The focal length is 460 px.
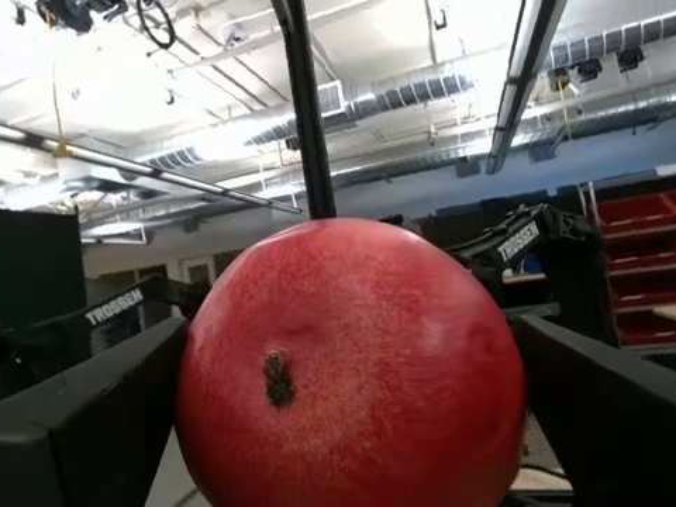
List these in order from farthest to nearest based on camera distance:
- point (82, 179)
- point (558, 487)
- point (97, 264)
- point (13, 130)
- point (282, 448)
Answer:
point (97, 264) → point (82, 179) → point (13, 130) → point (558, 487) → point (282, 448)

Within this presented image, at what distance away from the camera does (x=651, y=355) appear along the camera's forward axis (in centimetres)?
375.1

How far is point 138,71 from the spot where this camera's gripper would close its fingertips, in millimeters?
3853

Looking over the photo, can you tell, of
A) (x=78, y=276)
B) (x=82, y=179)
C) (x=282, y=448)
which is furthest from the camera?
(x=82, y=179)

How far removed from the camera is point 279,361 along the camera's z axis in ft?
0.27

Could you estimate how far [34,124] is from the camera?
360.0 centimetres

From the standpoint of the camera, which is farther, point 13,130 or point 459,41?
point 459,41

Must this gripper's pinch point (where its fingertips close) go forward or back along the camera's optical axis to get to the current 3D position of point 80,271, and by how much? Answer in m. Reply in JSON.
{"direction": "forward", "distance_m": 1.953}

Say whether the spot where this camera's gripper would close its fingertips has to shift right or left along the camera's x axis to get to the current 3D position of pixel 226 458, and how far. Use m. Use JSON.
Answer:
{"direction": "left", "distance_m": 0.023}

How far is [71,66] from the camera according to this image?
310.0 cm

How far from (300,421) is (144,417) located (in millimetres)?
29

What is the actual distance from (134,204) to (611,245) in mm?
4872

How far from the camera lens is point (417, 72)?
12.954ft

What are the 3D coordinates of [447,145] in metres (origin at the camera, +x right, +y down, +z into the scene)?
(1.155, -1.155, 4.984)

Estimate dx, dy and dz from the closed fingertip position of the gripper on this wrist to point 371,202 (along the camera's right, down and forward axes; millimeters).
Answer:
(368, -618, 5260)

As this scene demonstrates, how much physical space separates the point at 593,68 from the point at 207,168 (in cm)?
397.3

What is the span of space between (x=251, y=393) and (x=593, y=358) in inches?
2.41

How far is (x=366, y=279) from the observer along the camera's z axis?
87 mm

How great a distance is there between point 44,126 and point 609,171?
5175 mm

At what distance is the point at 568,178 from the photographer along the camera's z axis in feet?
15.41

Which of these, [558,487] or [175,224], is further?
[175,224]

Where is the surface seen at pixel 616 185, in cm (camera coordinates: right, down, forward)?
(238.7, -58.9, 409.3)

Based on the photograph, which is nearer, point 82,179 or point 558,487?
point 558,487

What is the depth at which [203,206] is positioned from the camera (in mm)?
5480

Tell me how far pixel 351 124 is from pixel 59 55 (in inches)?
96.52

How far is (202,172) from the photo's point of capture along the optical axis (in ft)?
16.61

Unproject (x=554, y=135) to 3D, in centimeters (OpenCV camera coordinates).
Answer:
(214.6, -117.5, 470.7)
